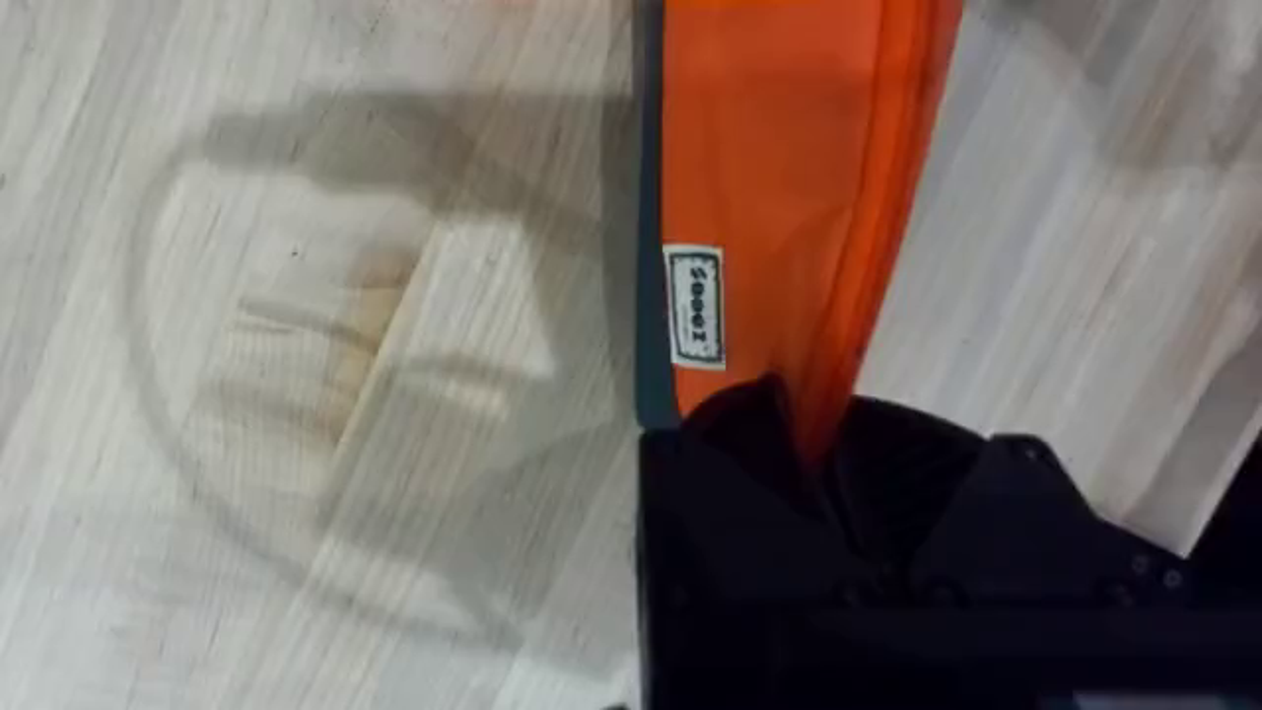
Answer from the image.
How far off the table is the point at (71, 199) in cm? 0.0
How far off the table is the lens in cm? 25.2
